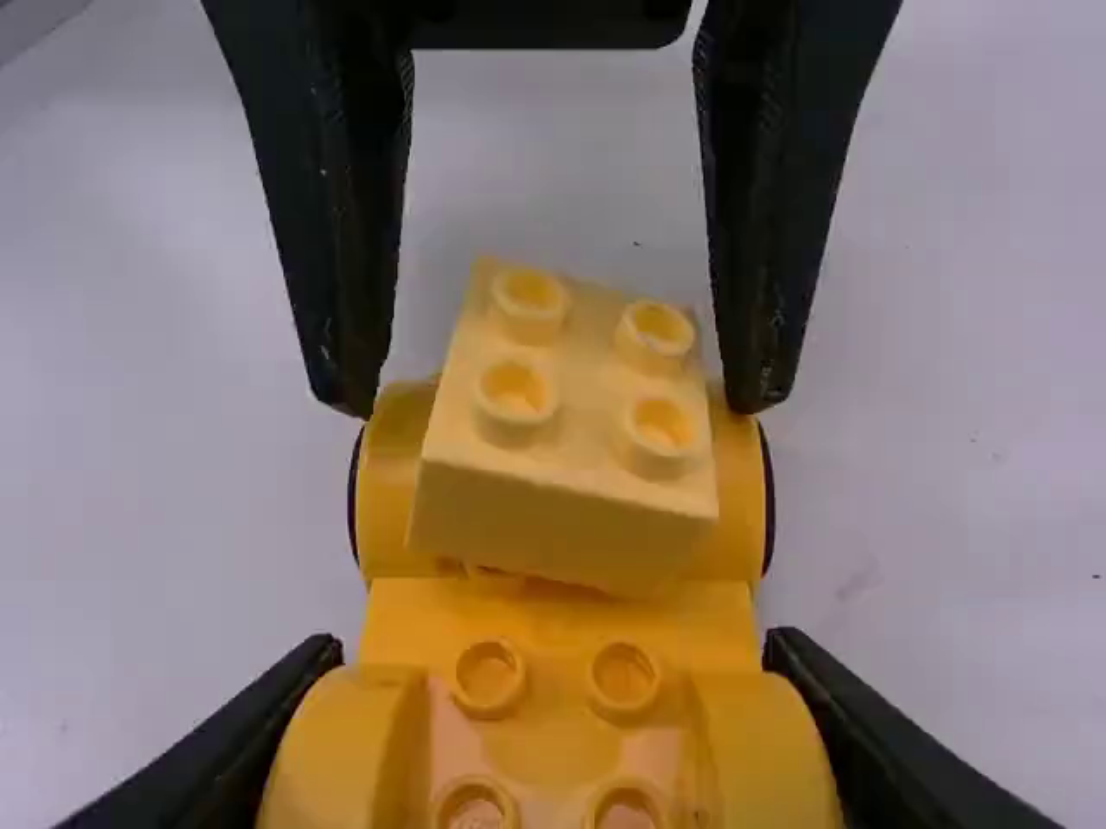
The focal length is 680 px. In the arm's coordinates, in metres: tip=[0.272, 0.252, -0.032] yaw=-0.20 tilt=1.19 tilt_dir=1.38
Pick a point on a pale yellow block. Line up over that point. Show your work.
Pale yellow block: at (562, 423)
Going straight down, the gripper lands at: (560, 670)
Error right in the image ≈ 0.001 m
Error up in the image ≈ 0.014 m
Image right, in the arm's axes = (cos(yaw), sin(yaw)) = (cos(-0.20), sin(-0.20)) = (0.980, -0.199)
Image up, in the arm's axes = (-sin(yaw), cos(yaw)) = (0.199, 0.980)
Move = error right × image right + error up × image up = 0.001 × (0.980, -0.199) + 0.014 × (0.199, 0.980) = (0.004, 0.014) m
New position = tip + move = (0.272, 0.252) + (0.004, 0.014) = (0.276, 0.266) m
Length of the move = √(0.004² + 0.014²) = 0.015 m
Lined up already (within 0.02 m)? 0.015 < 0.02, so yes
